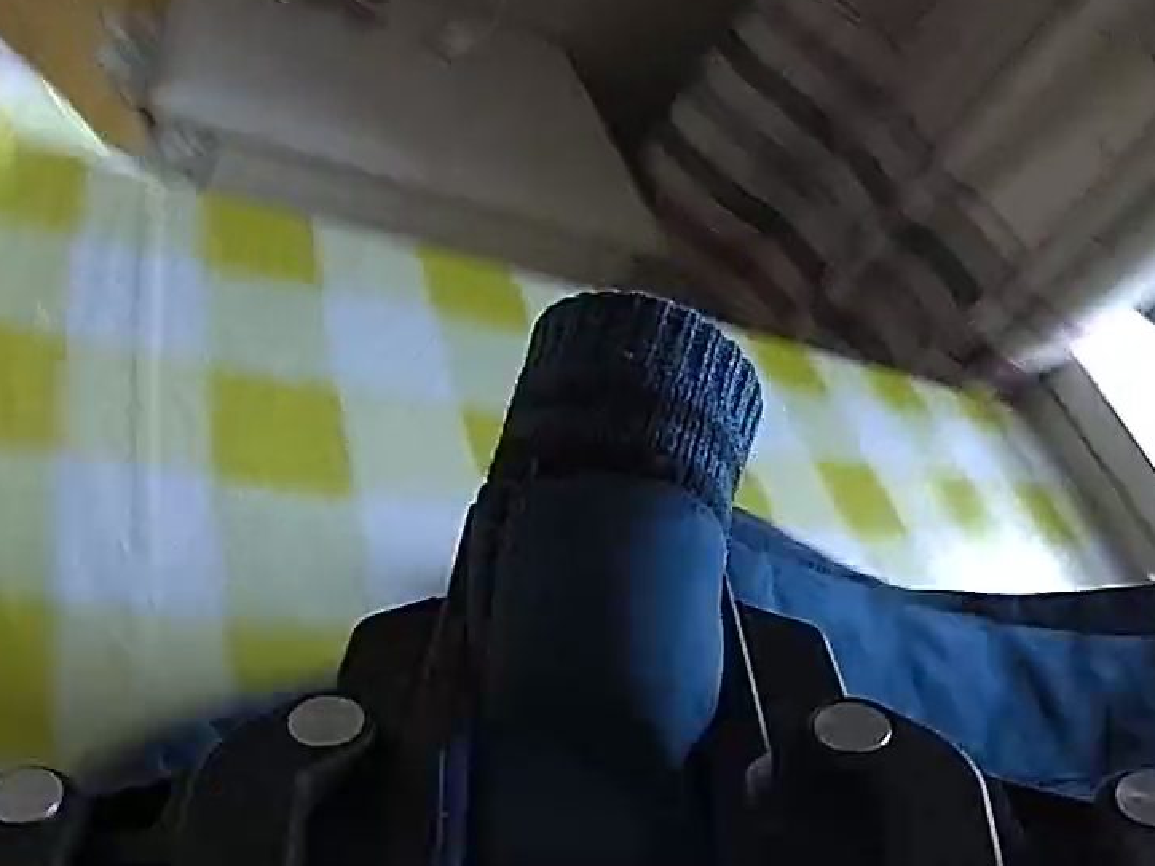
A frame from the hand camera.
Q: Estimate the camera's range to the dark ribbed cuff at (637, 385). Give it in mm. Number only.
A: 105
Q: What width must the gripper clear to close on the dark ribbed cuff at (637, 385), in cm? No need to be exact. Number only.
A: 3
